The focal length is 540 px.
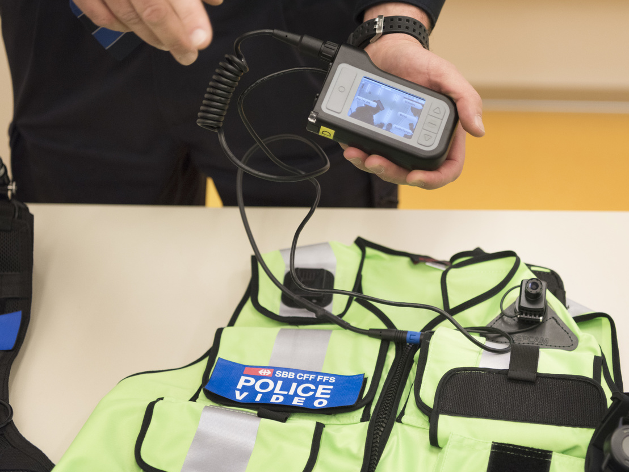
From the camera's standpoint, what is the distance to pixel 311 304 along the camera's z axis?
0.74 metres

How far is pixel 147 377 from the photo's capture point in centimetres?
70

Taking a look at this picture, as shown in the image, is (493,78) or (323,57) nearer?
(323,57)

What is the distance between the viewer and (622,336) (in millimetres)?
749

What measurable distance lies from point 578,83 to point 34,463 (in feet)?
7.44

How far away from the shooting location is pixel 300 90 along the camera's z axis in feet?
2.97

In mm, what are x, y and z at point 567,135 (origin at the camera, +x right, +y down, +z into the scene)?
(1121, -444, 2341)

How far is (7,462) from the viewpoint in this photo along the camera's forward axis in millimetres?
654

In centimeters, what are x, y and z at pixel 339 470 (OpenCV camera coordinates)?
(3, 25, 58)

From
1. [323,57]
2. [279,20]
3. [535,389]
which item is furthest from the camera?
[279,20]

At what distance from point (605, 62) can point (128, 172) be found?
196 centimetres

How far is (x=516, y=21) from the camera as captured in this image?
2130 millimetres

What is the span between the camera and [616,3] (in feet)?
6.89

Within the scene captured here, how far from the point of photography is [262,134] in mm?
955

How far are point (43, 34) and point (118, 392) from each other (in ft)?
1.97

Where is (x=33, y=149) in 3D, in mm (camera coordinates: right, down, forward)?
(-520, -161, 1014)

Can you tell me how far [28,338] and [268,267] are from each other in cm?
38

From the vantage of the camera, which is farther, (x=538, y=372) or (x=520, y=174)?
(x=520, y=174)

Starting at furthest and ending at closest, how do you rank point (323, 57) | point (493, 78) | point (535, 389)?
point (493, 78)
point (323, 57)
point (535, 389)

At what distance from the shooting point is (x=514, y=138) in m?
2.38

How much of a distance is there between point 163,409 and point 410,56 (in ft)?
1.79

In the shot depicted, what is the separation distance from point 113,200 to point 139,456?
619mm

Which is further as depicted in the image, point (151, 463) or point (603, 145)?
point (603, 145)
